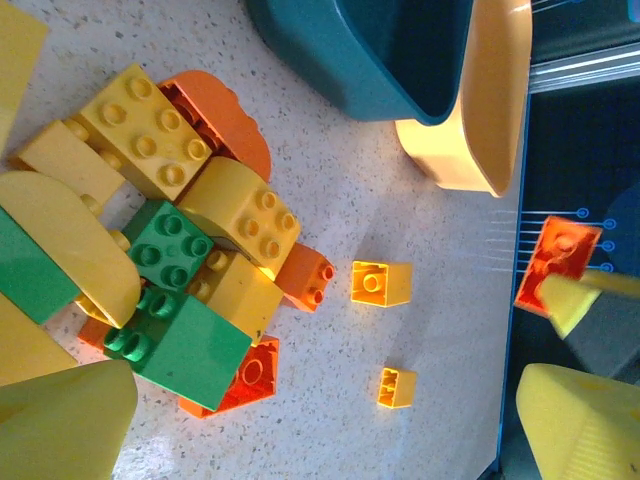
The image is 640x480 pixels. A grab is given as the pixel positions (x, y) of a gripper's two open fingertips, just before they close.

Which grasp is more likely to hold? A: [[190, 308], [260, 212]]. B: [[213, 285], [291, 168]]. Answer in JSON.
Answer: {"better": "B", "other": "finger_hits_object"}

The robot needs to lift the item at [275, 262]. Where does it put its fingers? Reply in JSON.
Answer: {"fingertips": [[229, 272], [284, 180]]}

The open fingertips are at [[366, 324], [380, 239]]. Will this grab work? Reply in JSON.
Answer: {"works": true}

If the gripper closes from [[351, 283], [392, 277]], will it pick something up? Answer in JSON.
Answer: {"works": true}

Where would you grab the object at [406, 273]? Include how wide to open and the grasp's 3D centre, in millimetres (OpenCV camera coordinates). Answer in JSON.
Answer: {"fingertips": [[361, 331], [381, 232]], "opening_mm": 81, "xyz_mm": [42, 33, 313]}

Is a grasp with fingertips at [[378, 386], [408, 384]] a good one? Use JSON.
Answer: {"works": true}

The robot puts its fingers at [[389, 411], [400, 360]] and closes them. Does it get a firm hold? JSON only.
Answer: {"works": true}

